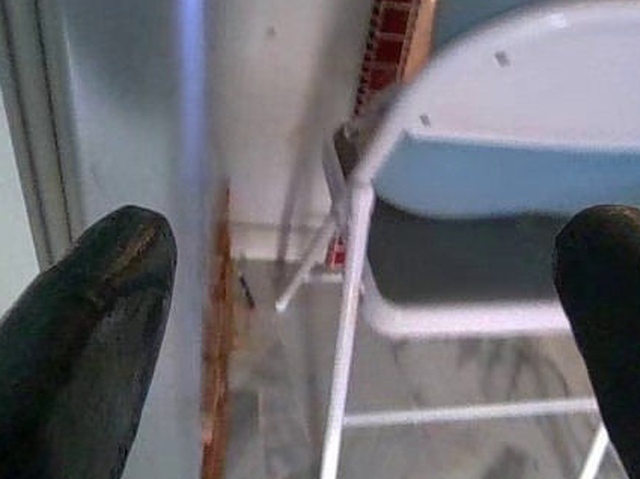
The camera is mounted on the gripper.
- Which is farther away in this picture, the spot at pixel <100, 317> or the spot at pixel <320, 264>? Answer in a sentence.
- It's the spot at pixel <320, 264>.
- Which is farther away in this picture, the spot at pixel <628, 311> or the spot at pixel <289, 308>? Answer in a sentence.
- It's the spot at pixel <289, 308>.
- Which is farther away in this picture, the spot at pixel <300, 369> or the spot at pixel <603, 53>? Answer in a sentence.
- It's the spot at pixel <300, 369>.
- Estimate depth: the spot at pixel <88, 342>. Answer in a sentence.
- It's about 6.7 cm away.
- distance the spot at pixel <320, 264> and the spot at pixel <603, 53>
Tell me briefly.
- 79.6 cm or so.
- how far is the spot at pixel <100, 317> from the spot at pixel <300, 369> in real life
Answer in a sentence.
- It comes to 100.0 cm.
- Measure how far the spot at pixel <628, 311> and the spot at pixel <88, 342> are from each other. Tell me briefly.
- Roughly 6.9 cm.
